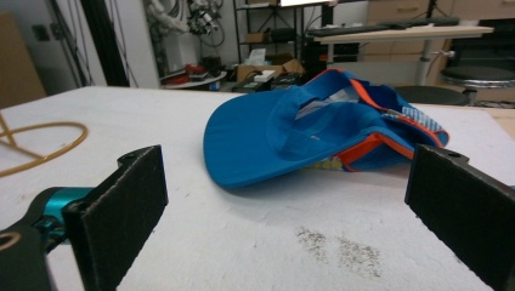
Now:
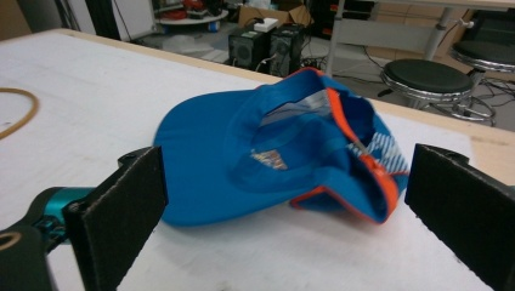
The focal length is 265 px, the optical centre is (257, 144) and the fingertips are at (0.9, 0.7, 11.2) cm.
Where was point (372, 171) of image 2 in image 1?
[412, 125]
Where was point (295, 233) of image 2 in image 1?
[355, 187]
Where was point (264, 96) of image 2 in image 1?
[295, 93]
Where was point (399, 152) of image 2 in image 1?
[429, 118]
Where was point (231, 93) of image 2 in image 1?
[266, 93]
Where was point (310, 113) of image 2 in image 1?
[339, 102]
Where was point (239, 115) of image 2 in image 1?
[277, 110]
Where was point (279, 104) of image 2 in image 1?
[310, 99]
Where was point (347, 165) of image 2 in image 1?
[388, 128]
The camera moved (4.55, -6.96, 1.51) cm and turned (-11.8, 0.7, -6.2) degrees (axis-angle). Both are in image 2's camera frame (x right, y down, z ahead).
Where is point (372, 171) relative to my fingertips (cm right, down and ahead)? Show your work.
Same point in image 1: (412, 125)
Lens distortion: small
Without the rotation = (412, 125) rotated by (11.8, -0.7, 6.2) degrees = (416, 86)
Disparity in y = 86 - 171 = -85 px
Pixels from centre = 86 - 144 = -58 px
Depth = (focal length * move down - pixels from centre * move ahead) / disparity = (265 * (-6.96) - (-58) * 1.51) / (-85) = (-1844.4 - (-87.58)) / (-85) = -1756.82 / (-85) = 20.7 cm
Right of the camera = (x - centre x) * depth / focal length = (372 - 257) * 20.7 / 265 = 9.0 cm
Down from the camera = (y - centre y) * depth / focal length = (171 - 144) * 20.7 / 265 = 2.1 cm
Offset = (right, down, depth) - fingertips = (9.0, 2.1, 20.7) - (0.9, 0.7, 11.2) = (8.1, 1.4, 9.5) cm
Between the fingers? no
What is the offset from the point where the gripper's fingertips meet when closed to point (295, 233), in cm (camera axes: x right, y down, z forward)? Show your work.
Same point in image 1: (355, 187)
Lens distortion: small
Without the rotation = (355, 187) rotated by (11.8, -0.7, 6.2) degrees = (348, 142)
Disparity in y = 142 - 233 = -91 px
Pixels from centre = 142 - 144 = -2 px
Depth = (focal length * move down - pixels from centre * move ahead) / disparity = (265 * (-6.96) - (-2) * 1.51) / (-91) = (-1844.4 - (-3.02)) / (-91) = -1841.38 / (-91) = 20.2 cm
Right of the camera = (x - centre x) * depth / focal length = (295 - 257) * 20.2 / 265 = 2.9 cm
Down from the camera = (y - centre y) * depth / focal length = (233 - 144) * 20.2 / 265 = 6.8 cm
Offset = (right, down, depth) - fingertips = (2.9, 6.8, 20.2) - (0.9, 0.7, 11.2) = (2.0, 6.1, 9.0) cm
Between the fingers? no
